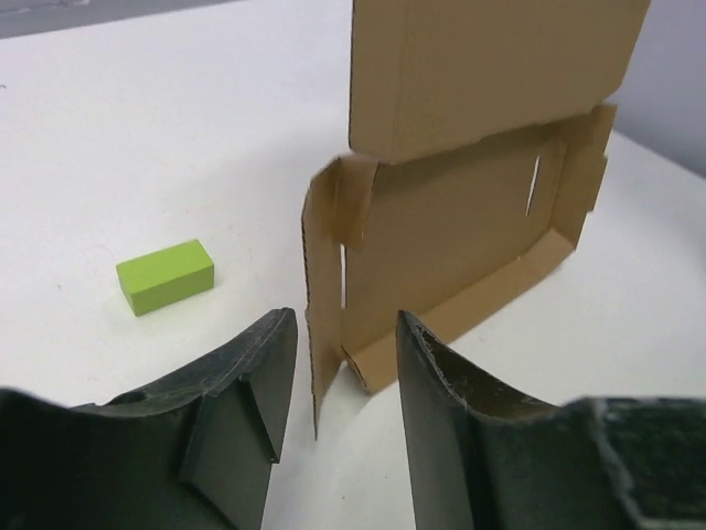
<question>The cardboard at column 461, row 198 would linger in the frame longest under a pan in which direction, right or left?</question>
<answer>Right.</answer>
<question>Suppose the image is mirrored across its vertical midline. Is the cardboard at column 461, row 198 then left or right of centre?</question>
<answer>Left.</answer>
